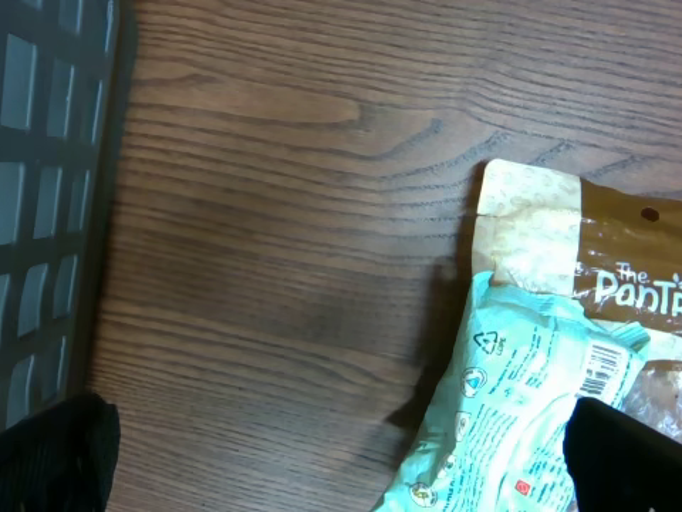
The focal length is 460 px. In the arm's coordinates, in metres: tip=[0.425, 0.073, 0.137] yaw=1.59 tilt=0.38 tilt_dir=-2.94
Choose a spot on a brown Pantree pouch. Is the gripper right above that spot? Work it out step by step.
Brown Pantree pouch: pixel (665, 263)
Spot straight below the gripper: (348, 299)
Gap right in the image ~ 0.136 m
Gap up in the image ~ 0.023 m
Image right, in the arm's axes = (cos(yaw), sin(yaw)) = (cos(1.59), sin(1.59)) = (-0.019, 1.000)
Image up, in the arm's axes = (-sin(yaw), cos(yaw)) = (-1.000, -0.019)
Move = gap right * image right + gap up * image up = 0.136 * (-0.019, 1.000) + 0.023 * (-1.000, -0.019) = (-0.026, 0.136) m
New position = tip + move = (0.425, 0.073) + (-0.026, 0.136) = (0.399, 0.209) m
Length of the move = sqrt((-0.026)**2 + 0.136**2) = 0.138 m
Lined up (within 0.02 m)? 0.138 >= 0.02, so no
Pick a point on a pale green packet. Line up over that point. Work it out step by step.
Pale green packet: pixel (536, 360)
Spot straight below the gripper: (348, 299)
Gap right in the image ~ 0.076 m
Gap up in the image ~ -0.013 m
Image right, in the arm's axes = (cos(yaw), sin(yaw)) = (cos(1.59), sin(1.59)) = (-0.019, 1.000)
Image up, in the arm's axes = (-sin(yaw), cos(yaw)) = (-1.000, -0.019)
Move = gap right * image right + gap up * image up = 0.076 * (-0.019, 1.000) + (-0.013) * (-1.000, -0.019) = (0.012, 0.076) m
New position = tip + move = (0.425, 0.073) + (0.012, 0.076) = (0.437, 0.149) m
Length of the move = sqrt(0.012**2 + 0.076**2) = 0.077 m
Lined up before the move (within 0.02 m)? 0.077 >= 0.02, so no
